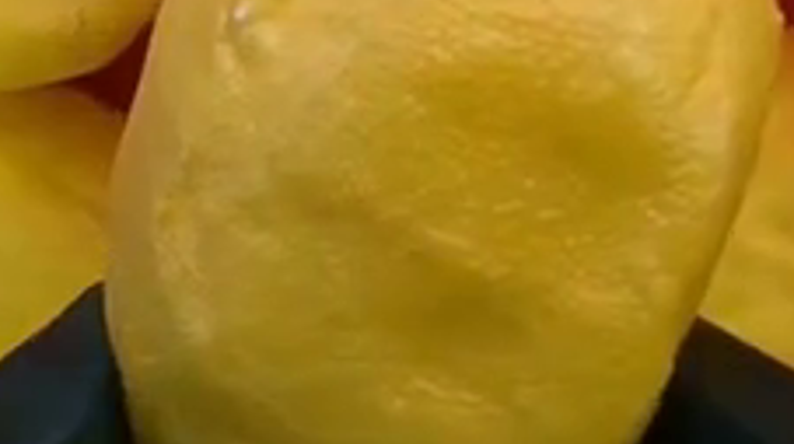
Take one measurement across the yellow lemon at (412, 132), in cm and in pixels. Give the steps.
Actual size: about 4.0 cm
Opposite edges: (157, 30), (715, 254)
Apparent size = sqrt((715 - 157)^2 + (254 - 30)^2) = 601 px
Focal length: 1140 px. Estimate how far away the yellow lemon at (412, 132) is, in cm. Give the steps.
Distance from the camera = focal length * actual size / apparent size = 1140 * 4.0 / 601 = 7.6 cm
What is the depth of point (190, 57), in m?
0.073
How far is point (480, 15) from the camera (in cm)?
6.9
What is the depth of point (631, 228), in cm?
7.2
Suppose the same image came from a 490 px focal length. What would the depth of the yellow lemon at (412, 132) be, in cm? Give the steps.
Distance from the camera = focal length * actual size / apparent size = 490 * 4.0 / 601 = 3.3 cm
